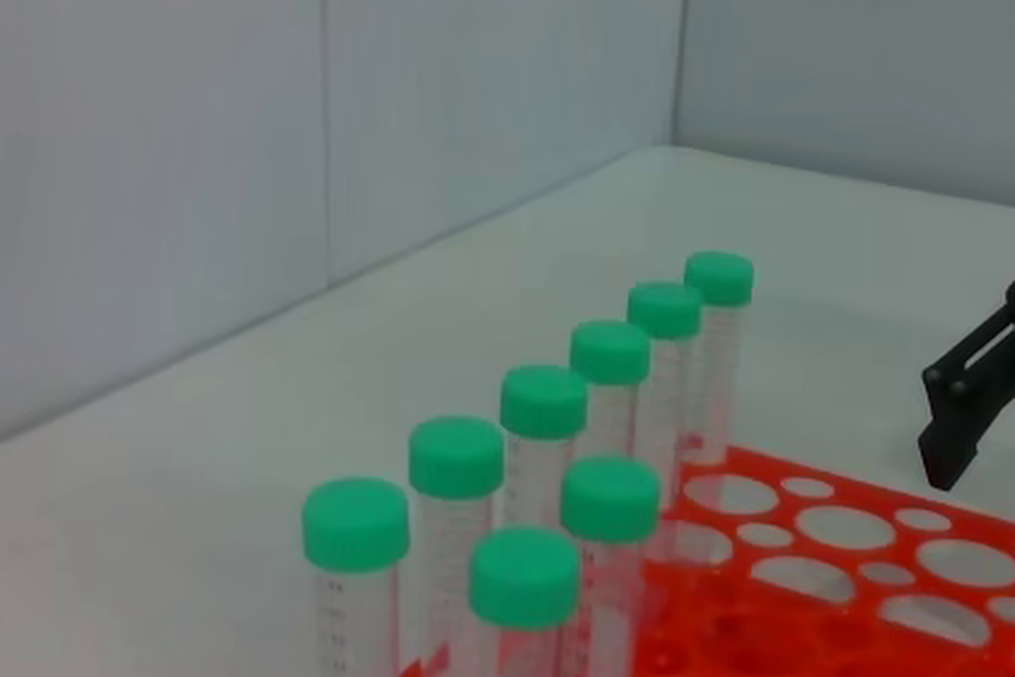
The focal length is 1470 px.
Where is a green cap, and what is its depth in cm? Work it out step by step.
Location: (351, 518)
Endpoints: (303, 525), (407, 525)
Size in the image = 407 - 303 = 104 px
Real size ≈ 2.0 cm
Distance = focal length * real size / size in the image = 1470 * 2.0 / 104 = 28.3 cm
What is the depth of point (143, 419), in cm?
57.2
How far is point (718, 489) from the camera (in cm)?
45.5
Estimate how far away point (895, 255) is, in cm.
81.5
